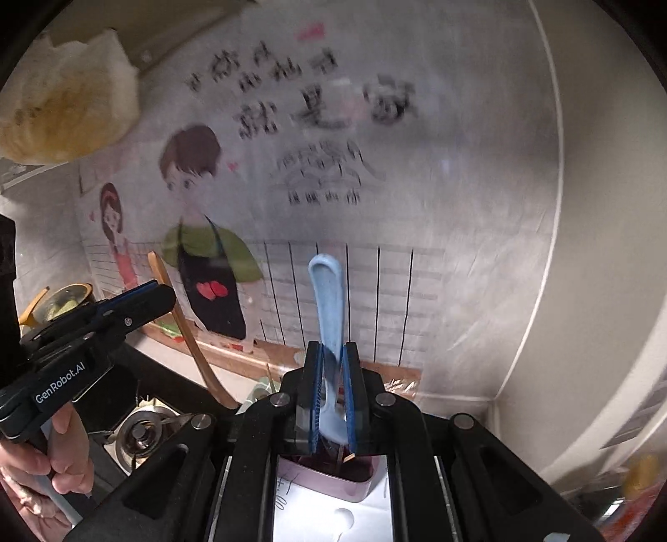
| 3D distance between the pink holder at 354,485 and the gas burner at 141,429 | 412mm |
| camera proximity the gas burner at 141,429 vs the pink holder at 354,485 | the pink holder |
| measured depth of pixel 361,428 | 70mm |
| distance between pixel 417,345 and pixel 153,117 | 616mm |
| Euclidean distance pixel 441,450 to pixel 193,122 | 465mm |
